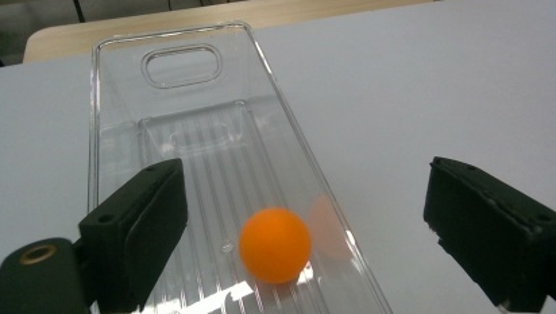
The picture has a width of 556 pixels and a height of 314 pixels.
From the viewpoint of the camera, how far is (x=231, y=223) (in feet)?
0.645

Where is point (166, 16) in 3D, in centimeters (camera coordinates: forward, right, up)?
(36.7, -14.1, 17.8)

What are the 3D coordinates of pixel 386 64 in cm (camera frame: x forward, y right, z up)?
(30.0, 11.2, 9.6)

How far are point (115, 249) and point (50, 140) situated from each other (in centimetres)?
22.3

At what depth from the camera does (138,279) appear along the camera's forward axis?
70mm

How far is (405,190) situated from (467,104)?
0.124 metres

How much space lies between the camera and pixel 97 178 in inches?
5.06

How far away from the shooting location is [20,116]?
0.793 feet

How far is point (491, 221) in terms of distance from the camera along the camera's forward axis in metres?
0.065

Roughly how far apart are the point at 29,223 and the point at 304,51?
0.270 meters

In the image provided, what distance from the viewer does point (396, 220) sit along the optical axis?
0.204 meters

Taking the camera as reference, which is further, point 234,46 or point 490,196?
point 234,46

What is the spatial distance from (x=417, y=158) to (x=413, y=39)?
16.7 centimetres

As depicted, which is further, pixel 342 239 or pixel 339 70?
pixel 339 70

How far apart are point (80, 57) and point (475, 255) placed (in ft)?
1.134

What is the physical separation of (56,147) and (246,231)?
0.177 m

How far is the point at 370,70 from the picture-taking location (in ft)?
0.960

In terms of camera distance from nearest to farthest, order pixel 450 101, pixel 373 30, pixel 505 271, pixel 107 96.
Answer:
pixel 505 271 → pixel 107 96 → pixel 450 101 → pixel 373 30

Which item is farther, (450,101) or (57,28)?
(57,28)

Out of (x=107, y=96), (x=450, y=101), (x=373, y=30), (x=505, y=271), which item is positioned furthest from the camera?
(x=373, y=30)

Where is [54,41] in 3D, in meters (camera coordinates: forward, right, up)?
(0.331, -0.256, 0.133)

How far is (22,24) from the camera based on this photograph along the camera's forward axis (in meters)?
1.195

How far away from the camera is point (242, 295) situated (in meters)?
0.172
